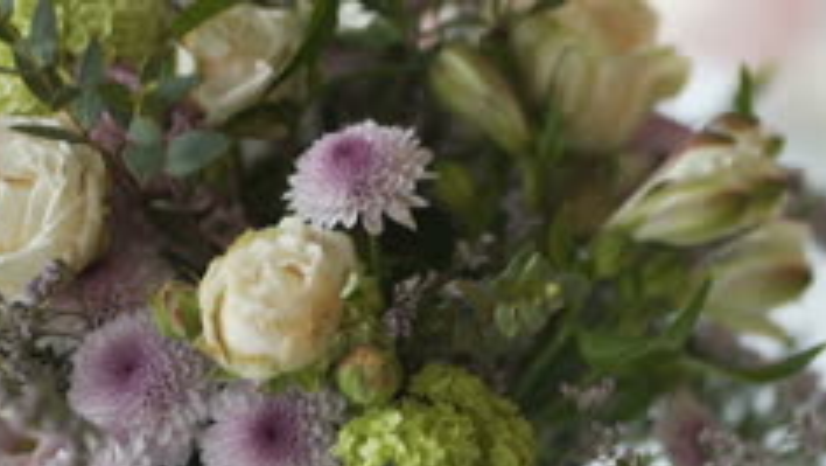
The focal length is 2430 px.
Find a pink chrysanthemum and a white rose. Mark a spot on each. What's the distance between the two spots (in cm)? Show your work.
Pink chrysanthemum: pixel (141, 387), depth ≈ 73.0 cm
White rose: pixel (5, 204), depth ≈ 72.9 cm
Gap in the image plane ≈ 6.8 cm
Depth gap = 73.0 - 72.9 = 0.1 cm
Straight-line distance = √(gap in the image plane² + depth gap²) = √(6.8² + 0.1²) = 6.8 cm
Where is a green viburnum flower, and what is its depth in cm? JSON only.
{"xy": [446, 464], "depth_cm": 72.4}
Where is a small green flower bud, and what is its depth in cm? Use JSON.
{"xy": [708, 187], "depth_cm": 79.3}
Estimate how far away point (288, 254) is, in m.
0.719
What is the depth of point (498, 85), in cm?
81.4
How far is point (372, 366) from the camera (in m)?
0.727
